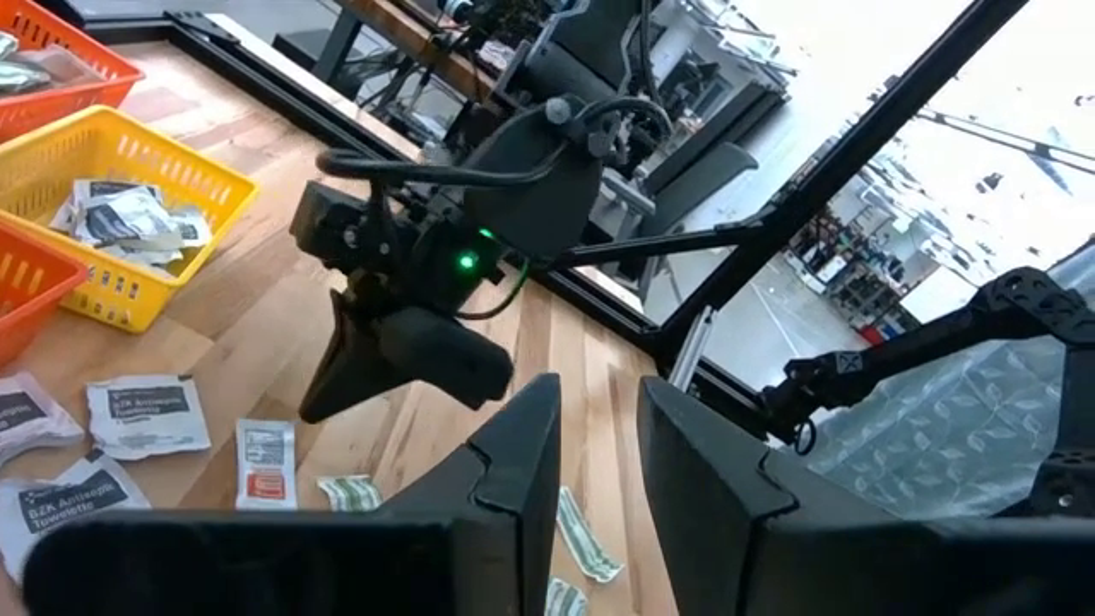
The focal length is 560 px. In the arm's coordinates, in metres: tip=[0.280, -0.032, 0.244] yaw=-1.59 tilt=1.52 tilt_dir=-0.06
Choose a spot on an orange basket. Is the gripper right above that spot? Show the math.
Orange basket: at (31, 110)
Spot straight below the gripper: below the picture
Offset right in the picture ≈ -0.299 m
Offset up in the picture ≈ 0.280 m
Picture right, in the arm's axes = (cos(yaw), sin(yaw)) = (cos(-1.59), sin(-1.59)) = (-0.019, -1.000)
Picture up, in the arm's axes = (-sin(yaw), cos(yaw)) = (1.000, -0.019)
Move = offset right × picture right + offset up × picture up = -0.299 × (-0.019, -1.000) + 0.280 × (1.000, -0.019) = (0.286, 0.294) m
Goal = tip + move = (0.280, -0.032) + (0.286, 0.294) = (0.566, 0.262) m
Length of the move = √(0.286² + 0.294²) = 0.410 m
Lined up (within 0.02 m)? 0.410 ≥ 0.02, so no
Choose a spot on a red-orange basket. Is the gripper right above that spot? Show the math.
Red-orange basket: at (43, 274)
Spot straight below the gripper: below the picture
Offset right in the picture ≈ -0.199 m
Offset up in the picture ≈ 0.172 m
Picture right, in the arm's axes = (cos(yaw), sin(yaw)) = (cos(-1.59), sin(-1.59)) = (-0.019, -1.000)
Picture up, in the arm's axes = (-sin(yaw), cos(yaw)) = (1.000, -0.019)
Move = offset right × picture right + offset up × picture up = -0.199 × (-0.019, -1.000) + 0.172 × (1.000, -0.019) = (0.176, 0.196) m
Goal = tip + move = (0.280, -0.032) + (0.176, 0.196) = (0.456, 0.164) m
Length of the move = √(0.176² + 0.196²) = 0.263 m
Lined up (within 0.02 m)? 0.263 ≥ 0.02, so no
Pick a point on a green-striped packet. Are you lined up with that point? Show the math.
Green-striped packet: at (351, 493)
Spot straight below the gripper: below the picture
Offset right in the picture ≈ -0.003 m
Offset up in the picture ≈ 0.175 m
Picture right, in the arm's axes = (cos(yaw), sin(yaw)) = (cos(-1.59), sin(-1.59)) = (-0.019, -1.000)
Picture up, in the arm's axes = (-sin(yaw), cos(yaw)) = (1.000, -0.019)
Move = offset right × picture right + offset up × picture up = -0.003 × (-0.019, -1.000) + 0.175 × (1.000, -0.019) = (0.175, 0.000) m
Goal = tip + move = (0.280, -0.032) + (0.175, 0.000) = (0.455, -0.032) m
Length of the move = √(0.175² + 0.000²) = 0.175 m
Lined up (within 0.02 m)? 0.175 ≥ 0.02, so no
